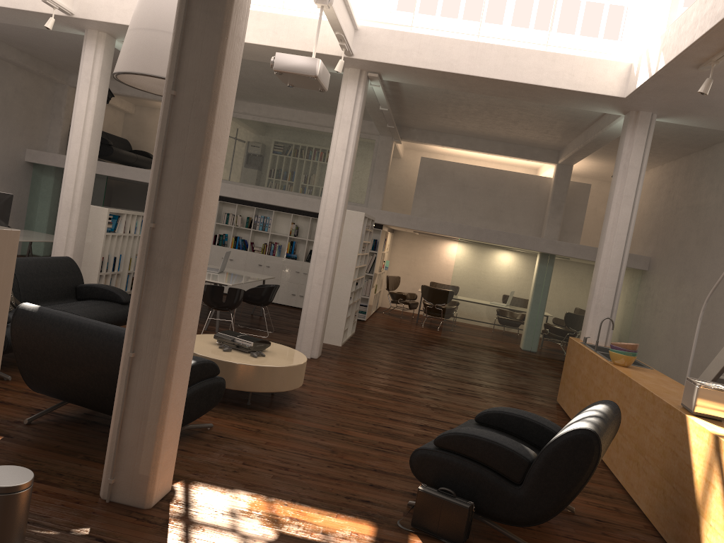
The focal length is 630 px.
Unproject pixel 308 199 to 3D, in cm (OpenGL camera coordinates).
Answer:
(-139, 189, -1635)

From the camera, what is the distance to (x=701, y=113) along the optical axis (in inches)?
377

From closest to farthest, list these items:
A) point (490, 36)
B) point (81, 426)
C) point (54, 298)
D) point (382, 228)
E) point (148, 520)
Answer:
point (148, 520) < point (81, 426) < point (54, 298) < point (490, 36) < point (382, 228)

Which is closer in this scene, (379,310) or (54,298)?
(54,298)

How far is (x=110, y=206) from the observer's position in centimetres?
2214

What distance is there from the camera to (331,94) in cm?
1447

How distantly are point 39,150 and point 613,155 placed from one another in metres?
15.3

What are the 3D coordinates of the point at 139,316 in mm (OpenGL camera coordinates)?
(-1611, -325, -4544)

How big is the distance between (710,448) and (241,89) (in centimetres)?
1358

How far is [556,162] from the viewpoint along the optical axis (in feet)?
54.0

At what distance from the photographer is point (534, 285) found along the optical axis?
16.1 metres

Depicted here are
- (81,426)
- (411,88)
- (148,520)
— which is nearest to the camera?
(148,520)

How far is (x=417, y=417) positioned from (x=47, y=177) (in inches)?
556

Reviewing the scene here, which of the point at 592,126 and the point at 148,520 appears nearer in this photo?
the point at 148,520

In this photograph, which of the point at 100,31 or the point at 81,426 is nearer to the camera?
the point at 81,426

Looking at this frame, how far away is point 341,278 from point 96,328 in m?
7.41

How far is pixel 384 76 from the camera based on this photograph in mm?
10759

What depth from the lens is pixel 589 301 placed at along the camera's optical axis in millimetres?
10537

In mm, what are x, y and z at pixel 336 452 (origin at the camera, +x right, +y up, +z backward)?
(-260, -1875, -6483)

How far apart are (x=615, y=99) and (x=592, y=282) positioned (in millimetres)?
2969

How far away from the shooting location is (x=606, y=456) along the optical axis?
7700 mm

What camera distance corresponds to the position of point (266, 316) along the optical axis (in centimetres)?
1467

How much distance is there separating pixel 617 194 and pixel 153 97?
13.1 meters
